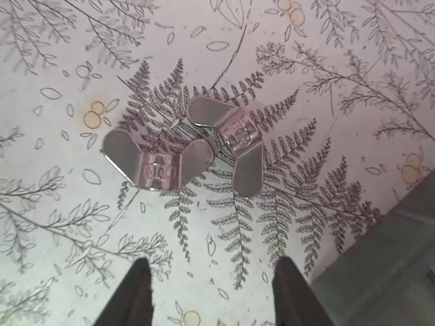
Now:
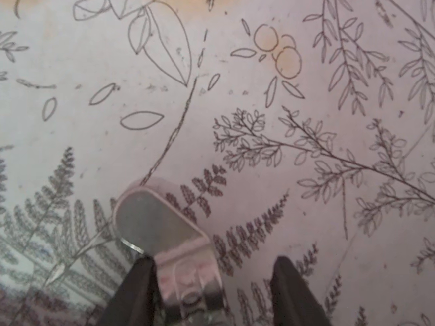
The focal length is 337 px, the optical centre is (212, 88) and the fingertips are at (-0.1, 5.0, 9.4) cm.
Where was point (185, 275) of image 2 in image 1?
[235, 123]
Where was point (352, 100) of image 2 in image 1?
[334, 39]
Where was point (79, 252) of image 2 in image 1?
[186, 113]
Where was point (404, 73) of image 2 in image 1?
[365, 24]
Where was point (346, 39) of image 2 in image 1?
[330, 4]
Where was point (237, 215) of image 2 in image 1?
[270, 99]
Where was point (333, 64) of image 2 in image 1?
[323, 18]
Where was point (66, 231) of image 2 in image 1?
[179, 101]
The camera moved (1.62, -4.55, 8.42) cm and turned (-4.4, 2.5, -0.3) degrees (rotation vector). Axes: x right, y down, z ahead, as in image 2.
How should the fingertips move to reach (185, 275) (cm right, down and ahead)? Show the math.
Same point in image 1: (235, 123)
Lens distortion: small
Without the rotation = (235, 123) rotated by (4.4, -2.5, 0.3) degrees = (220, 97)
Shift in y = 97 - 275 = -178 px
Pixels from centre = 97 - 88 = 9 px
Depth = (focal length · move down - pixels from centre · move ahead) / shift = (337 · (-4.55) - 9 · 8.42) / (-178) = (-1533.35 - 75.78) / (-178) = -1609.13 / (-178) = 9.0 cm
Right of the camera ≈ -0.7 cm
Down from the camera ≈ 4.7 cm
From the fingertips = (right, down, depth) - fingertips = (-0.7, 4.7, 9.0) - (-0.1, 5.0, 9.4) = (-0.6, -0.3, -0.4) cm
Between the fingers? yes
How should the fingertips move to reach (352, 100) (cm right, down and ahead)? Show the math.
Same point in image 1: (334, 39)
Lens distortion: small, but non-square pixels can throw off triangulation
Estimated depth ≈ 11.3 cm
Right of the camera = (x - centre x) · depth / focal length = (352 - 212) · 11.3 / 337 = 4.7 cm
Down from the camera = (y - centre y) · depth / focal length = (100 - 88) · 11.3 / 337 = 0.4 cm
From the fingertips = (right, down, depth) - fingertips = (4.7, 0.4, 11.3) - (-0.1, 5.0, 9.4) = (4.8, -4.6, 1.9) cm
Between the fingers? no
